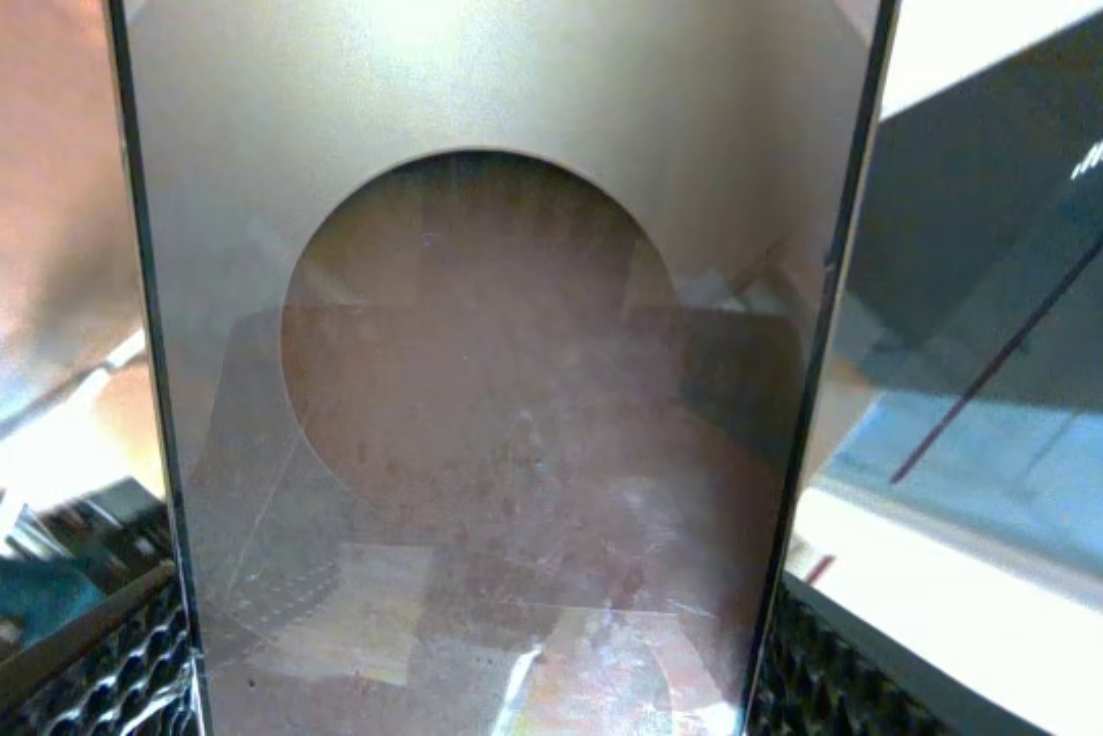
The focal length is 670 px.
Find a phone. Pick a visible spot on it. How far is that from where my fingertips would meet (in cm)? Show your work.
Where the fingertips would meet: at (470, 603), depth: about 9.5 cm
Phone: at (497, 205), depth: about 7.3 cm
Ahead = object depth - fingertip depth = 7.3 - 9.5 = -2.2 cm
Right of the fingertips: about 0.3 cm
Down from the fingertips: about -5.2 cm
Straight-line distance = sqrt(ahead^2 + right^2 + down^2) = sqrt((-2.2)^2 + 0.3^2 + (-5.2)^2) = 5.7 cm
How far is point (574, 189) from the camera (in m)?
0.072
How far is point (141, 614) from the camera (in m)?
0.083
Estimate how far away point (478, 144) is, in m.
0.071
